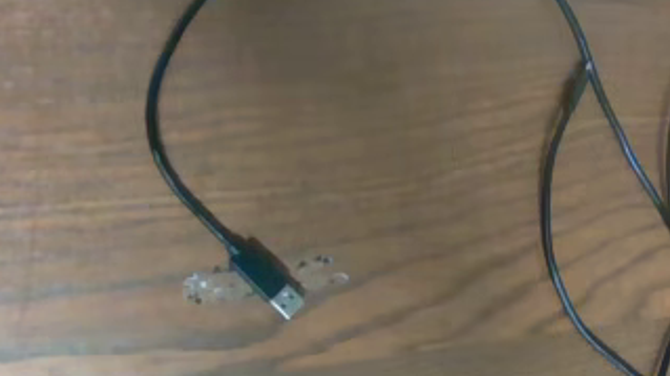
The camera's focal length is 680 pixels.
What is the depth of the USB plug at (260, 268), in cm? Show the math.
Physical span ≈ 4.4 cm
Endpoints: (236, 244), (300, 308)
Span in the image = sqrt((300 - 236)^2 + (308 - 244)^2) = 91 px
Distance = focal length * physical span / span in the image = 680 * 4.4 / 91 = 32.9 cm
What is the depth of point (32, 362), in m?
0.304
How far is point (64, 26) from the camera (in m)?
0.307
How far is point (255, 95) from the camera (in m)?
0.337
